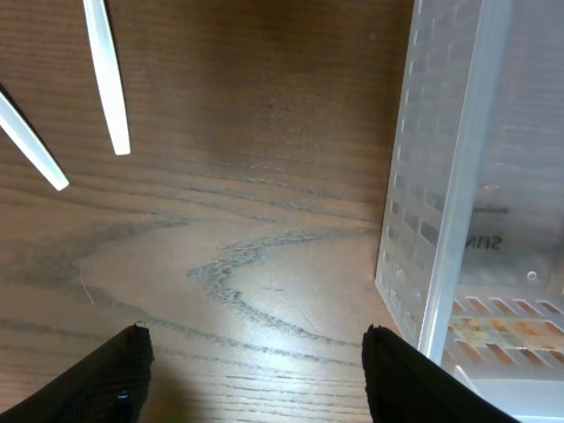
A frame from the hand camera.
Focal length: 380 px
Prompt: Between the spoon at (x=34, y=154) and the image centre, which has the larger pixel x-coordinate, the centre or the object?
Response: the centre

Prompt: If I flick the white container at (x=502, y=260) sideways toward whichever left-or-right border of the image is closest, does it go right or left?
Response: right

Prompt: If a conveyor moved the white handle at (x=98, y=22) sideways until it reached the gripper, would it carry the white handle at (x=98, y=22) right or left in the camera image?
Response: right

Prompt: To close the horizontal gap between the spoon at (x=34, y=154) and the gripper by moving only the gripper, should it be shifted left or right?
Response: left

